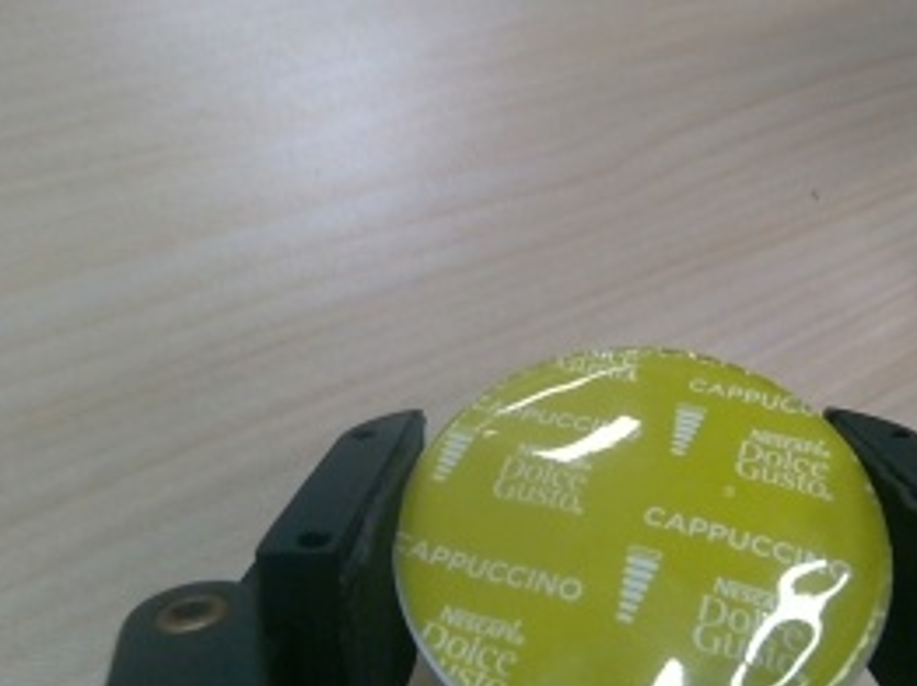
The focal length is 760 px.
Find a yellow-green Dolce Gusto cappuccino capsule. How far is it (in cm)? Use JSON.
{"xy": [645, 544], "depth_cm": 8.0}
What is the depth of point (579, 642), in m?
0.075
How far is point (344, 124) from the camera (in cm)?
20.0
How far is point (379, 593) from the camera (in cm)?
7.9
